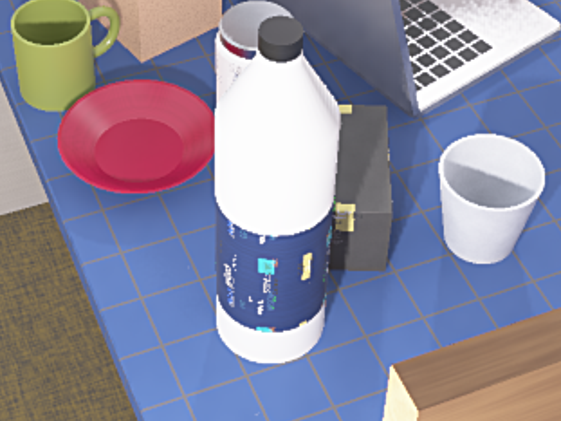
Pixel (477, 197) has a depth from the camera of 123 cm.
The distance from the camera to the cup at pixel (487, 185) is 122 cm.
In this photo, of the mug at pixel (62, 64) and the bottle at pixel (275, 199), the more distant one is the mug.
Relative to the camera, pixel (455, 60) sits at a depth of 136 cm.
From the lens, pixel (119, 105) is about 130 cm away.
